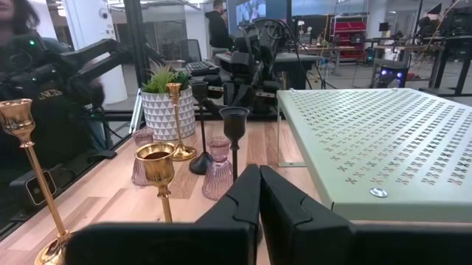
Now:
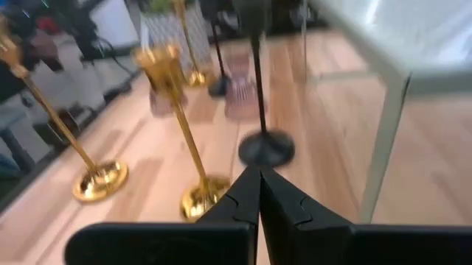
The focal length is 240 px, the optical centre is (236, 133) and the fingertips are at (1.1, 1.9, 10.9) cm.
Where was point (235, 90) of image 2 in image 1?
[214, 170]
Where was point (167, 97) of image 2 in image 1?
[157, 186]
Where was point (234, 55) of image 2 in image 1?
[216, 136]
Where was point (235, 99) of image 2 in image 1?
[213, 178]
